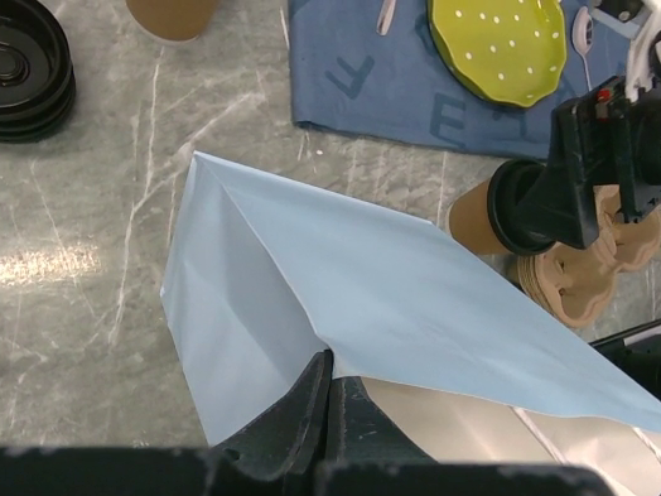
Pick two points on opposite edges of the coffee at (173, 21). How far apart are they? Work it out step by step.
Physical size ~ 5.7 cm
Opposite edges: (136, 21), (210, 21)
Size in the image = 210 - 136 = 74 px
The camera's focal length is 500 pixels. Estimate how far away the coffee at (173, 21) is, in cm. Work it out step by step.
Distance from the camera = focal length * physical size / size in the image = 500 * 5.7 / 74 = 38.5 cm
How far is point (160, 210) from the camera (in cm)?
40.0
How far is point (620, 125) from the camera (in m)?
0.31
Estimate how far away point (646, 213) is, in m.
0.34
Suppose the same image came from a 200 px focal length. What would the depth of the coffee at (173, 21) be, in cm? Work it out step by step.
Distance from the camera = focal length * physical size / size in the image = 200 * 5.7 / 74 = 15.4 cm
